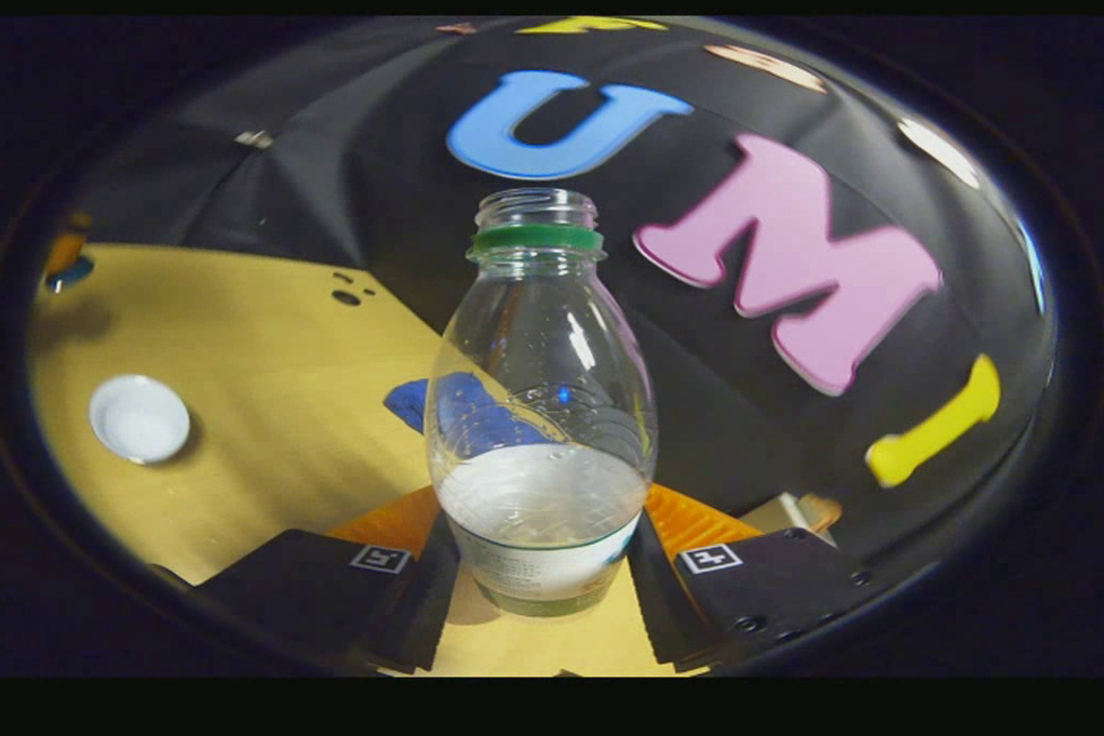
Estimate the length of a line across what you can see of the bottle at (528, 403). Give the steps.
Physical size: about 6.1 cm
Endpoints: (425, 413), (652, 391)
Size in pixels = sqrt((652 - 425)^2 + (413 - 391)^2) = 228 px
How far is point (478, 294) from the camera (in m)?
0.086
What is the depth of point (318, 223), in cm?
50.7
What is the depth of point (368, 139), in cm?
46.3
